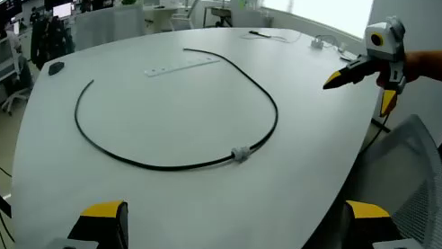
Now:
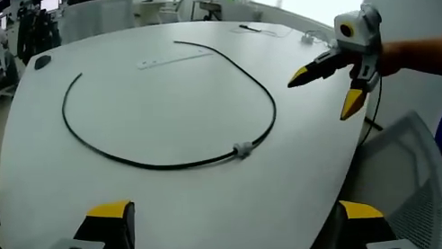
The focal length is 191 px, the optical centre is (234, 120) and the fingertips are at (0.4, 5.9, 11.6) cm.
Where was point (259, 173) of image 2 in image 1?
[258, 176]
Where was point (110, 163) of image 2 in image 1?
[118, 163]
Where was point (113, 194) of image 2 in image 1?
[116, 193]
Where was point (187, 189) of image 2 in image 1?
[185, 189]
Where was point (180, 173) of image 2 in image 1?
[182, 174]
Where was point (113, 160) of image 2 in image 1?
[121, 161]
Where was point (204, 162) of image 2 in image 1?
[204, 164]
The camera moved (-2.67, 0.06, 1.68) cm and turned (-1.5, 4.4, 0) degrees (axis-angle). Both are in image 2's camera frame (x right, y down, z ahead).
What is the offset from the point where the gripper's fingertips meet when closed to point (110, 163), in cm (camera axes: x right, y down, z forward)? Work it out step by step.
Same point in image 1: (118, 163)
Lens distortion: significant, but it mostly cancels in the depth
Corrected for the turn = (118, 163) rotated by (1.5, -4.4, 0) degrees = (98, 160)
Shift in x = 98 - 110 = -12 px
Pixels from centre = 98 - 234 = -136 px
Depth = (focal length * move right - pixels from centre * move ahead) / shift = (191 * (-2.67) - (-136) * 1.68) / (-12) = (-509.97 - (-228.48)) / (-12) = -281.49 / (-12) = 23.5 cm
Right of the camera ~ -18.4 cm
Down from the camera ~ 6.4 cm
Offset = (right, down, depth) - fingertips = (-18.4, 6.4, 23.5) - (0.4, 5.9, 11.6) = (-18.8, 0.5, 11.9) cm
Between the fingers? no
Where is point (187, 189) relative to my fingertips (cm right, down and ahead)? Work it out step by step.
Same point in image 1: (185, 189)
Lens distortion: small
Corrected for the turn = (185, 189) rotated by (1.5, -4.4, 0) degrees = (170, 185)
Shift in x = 170 - 187 = -17 px
Pixels from centre = 170 - 234 = -64 px
Depth = (focal length * move right - pixels from centre * move ahead) / shift = (191 * (-2.67) - (-64) * 1.68) / (-17) = (-509.97 - (-107.52)) / (-17) = -402.45 / (-17) = 23.7 cm
Right of the camera ~ -6.3 cm
Down from the camera ~ 9.2 cm
Offset = (right, down, depth) - fingertips = (-6.3, 9.2, 23.7) - (0.4, 5.9, 11.6) = (-6.7, 3.3, 12.1) cm
Between the fingers? no
